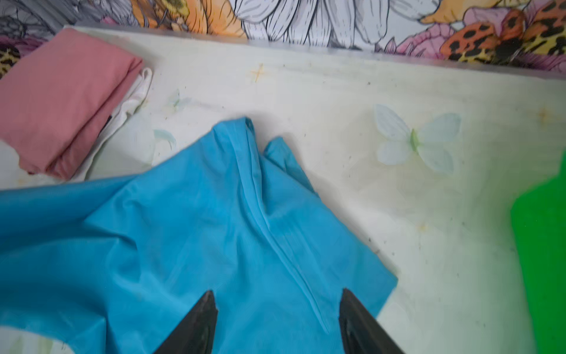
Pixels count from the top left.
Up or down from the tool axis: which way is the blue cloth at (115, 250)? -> down
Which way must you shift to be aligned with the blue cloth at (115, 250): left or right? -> left
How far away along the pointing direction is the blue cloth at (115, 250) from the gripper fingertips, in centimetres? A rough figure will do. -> 14 cm
